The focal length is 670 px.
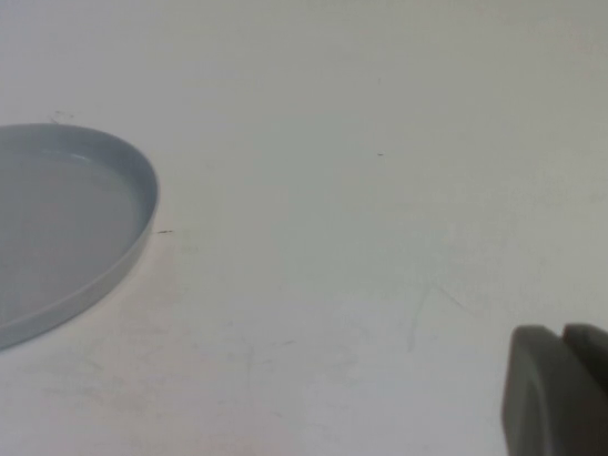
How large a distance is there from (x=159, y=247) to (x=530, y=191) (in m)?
0.225

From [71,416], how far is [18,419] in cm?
2.2

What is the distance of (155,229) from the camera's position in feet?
1.263

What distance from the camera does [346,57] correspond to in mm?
568

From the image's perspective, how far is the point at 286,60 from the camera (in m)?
0.564

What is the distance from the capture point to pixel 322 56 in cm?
57.0

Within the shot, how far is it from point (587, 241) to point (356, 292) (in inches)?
5.37

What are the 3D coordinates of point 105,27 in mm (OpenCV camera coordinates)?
(-179, -181, 620)

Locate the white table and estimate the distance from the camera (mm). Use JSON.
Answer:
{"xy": [373, 138], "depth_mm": 465}

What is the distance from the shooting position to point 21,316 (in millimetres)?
328

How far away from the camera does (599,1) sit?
2.173 feet

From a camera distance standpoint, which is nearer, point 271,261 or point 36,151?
point 271,261

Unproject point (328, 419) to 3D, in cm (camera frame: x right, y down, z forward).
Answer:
(1.1, 8.1, 28.2)

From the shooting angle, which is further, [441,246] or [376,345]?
[441,246]

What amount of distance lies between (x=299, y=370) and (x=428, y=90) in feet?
0.958

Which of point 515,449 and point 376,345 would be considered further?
point 376,345

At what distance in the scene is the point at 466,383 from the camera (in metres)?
0.297

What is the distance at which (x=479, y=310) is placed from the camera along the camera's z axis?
333mm
